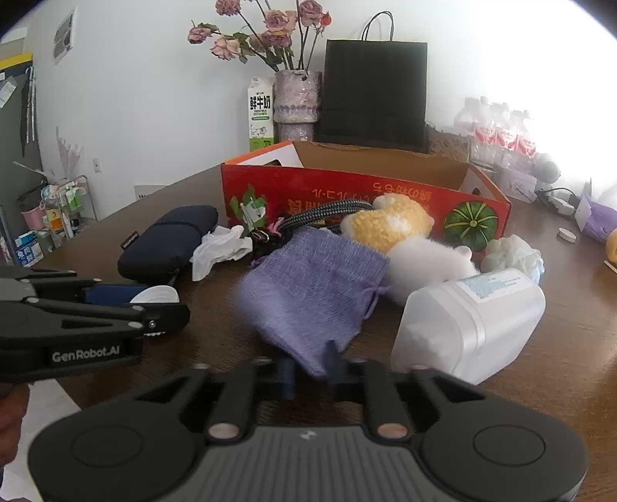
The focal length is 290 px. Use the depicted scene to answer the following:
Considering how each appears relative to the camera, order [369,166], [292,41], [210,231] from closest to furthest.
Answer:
[210,231], [369,166], [292,41]

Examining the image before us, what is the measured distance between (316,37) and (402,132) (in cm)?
38.1

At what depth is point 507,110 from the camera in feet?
1.66

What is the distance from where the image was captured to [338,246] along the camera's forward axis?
19.8cm

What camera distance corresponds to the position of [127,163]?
112.7 centimetres

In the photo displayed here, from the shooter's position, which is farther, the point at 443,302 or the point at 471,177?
the point at 471,177

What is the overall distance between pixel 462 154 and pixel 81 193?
1.94 m

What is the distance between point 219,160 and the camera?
94.8cm

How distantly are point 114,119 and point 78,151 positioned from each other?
52.6cm

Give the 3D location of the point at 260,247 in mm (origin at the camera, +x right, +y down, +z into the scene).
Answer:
(-44, -28, 254)

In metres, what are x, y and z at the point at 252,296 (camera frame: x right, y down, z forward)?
(-0.035, 0.011, 0.175)

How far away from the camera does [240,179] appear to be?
319 mm

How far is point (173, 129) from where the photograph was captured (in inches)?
37.05

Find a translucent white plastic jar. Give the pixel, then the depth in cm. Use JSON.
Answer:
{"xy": [470, 321], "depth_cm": 10.9}

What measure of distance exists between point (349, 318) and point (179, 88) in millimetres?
1122

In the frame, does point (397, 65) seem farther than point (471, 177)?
Yes

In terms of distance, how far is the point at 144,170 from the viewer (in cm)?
111.0

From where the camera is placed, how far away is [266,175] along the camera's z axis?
1.002 ft
